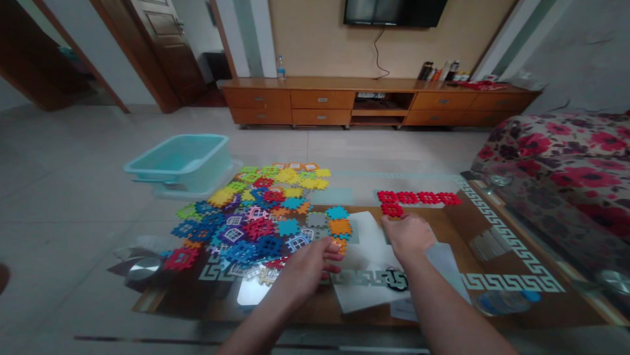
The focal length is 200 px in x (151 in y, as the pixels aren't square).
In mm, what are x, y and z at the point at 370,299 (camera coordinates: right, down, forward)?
(144, 418, 521)

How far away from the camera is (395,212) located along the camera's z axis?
520 millimetres

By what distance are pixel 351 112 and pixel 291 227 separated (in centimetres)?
158.4

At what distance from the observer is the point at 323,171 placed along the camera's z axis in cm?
67.9

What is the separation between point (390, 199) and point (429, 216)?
532mm

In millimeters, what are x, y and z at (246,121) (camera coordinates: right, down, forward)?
(-609, -660, 1786)

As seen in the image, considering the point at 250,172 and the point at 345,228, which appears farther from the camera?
the point at 250,172

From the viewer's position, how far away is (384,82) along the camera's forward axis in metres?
1.835

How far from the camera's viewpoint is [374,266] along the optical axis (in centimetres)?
58.5

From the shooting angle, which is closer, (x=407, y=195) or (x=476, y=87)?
(x=407, y=195)

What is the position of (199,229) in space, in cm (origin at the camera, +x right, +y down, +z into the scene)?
(-26.6, 15.9, 47.3)

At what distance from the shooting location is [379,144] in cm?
173.7

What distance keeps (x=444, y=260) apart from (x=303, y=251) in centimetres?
72.3

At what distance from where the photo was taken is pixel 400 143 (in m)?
1.721

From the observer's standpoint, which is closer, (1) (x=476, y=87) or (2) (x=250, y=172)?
(2) (x=250, y=172)

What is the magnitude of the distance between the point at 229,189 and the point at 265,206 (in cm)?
13.8

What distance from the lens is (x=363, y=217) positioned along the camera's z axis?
0.745 meters

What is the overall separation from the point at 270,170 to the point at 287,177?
0.255 ft

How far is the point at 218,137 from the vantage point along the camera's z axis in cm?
60.8

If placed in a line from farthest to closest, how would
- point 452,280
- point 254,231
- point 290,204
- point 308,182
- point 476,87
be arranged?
point 476,87, point 452,280, point 308,182, point 290,204, point 254,231

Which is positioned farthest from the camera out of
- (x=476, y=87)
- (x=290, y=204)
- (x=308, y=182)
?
(x=476, y=87)

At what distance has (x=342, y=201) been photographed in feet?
1.863

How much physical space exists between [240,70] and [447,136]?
2.054 meters
